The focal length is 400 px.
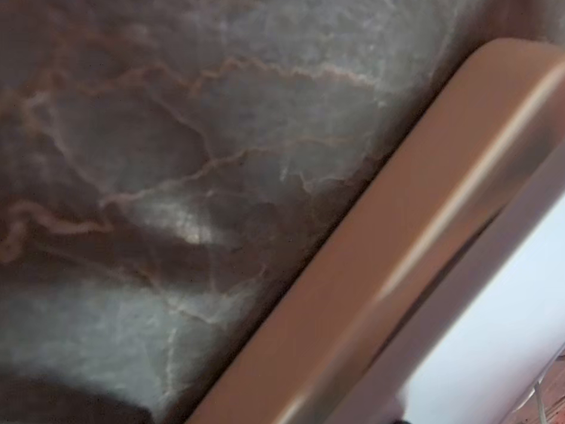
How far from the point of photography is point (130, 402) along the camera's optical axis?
8.7cm

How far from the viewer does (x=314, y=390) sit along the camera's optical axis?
8.3cm

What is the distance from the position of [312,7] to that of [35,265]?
0.195 feet

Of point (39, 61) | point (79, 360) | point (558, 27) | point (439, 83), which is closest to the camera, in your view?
point (39, 61)

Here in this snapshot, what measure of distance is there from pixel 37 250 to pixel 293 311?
53 mm

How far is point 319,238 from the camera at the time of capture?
9.7 cm

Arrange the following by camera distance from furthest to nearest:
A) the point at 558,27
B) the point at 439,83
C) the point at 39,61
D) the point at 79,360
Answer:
the point at 558,27 > the point at 439,83 > the point at 79,360 > the point at 39,61

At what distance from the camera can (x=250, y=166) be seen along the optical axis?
7.6 cm

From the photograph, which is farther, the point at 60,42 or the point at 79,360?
the point at 79,360

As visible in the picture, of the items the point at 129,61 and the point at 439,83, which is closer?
the point at 129,61

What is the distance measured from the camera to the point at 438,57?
92 mm

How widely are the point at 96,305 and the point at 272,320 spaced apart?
0.040 metres

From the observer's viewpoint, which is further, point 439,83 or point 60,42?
point 439,83

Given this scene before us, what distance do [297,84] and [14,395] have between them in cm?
7.2

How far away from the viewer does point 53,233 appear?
0.060 meters

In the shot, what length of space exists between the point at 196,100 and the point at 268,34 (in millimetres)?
16

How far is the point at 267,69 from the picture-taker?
69mm

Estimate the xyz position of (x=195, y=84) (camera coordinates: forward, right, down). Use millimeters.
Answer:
(63, -14, -19)

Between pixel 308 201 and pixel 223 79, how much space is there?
3.3 cm

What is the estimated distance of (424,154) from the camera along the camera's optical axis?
0.288 ft

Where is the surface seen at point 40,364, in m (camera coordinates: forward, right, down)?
(0.070, -0.043, 0.025)

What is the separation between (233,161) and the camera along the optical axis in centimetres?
7.4

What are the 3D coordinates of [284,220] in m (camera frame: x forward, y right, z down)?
(0.088, 0.000, 0.002)
